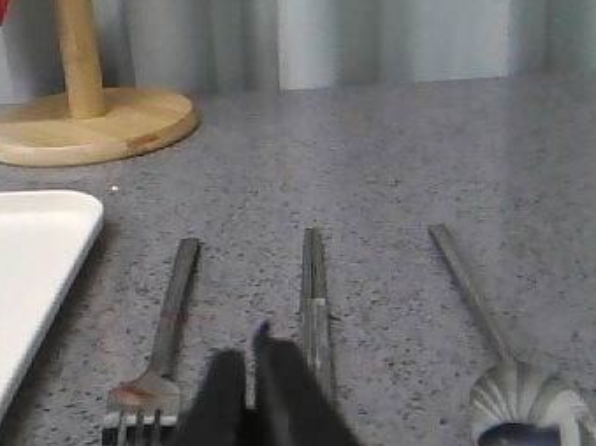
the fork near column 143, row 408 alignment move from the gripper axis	1.3 inches to the left, 3.6 inches down.
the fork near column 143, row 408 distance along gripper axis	5.0 inches.
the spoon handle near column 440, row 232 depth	16.0 inches.
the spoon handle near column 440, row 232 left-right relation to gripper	Right.
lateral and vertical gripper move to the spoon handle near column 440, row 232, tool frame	3.5 inches to the right, 3.9 inches down.
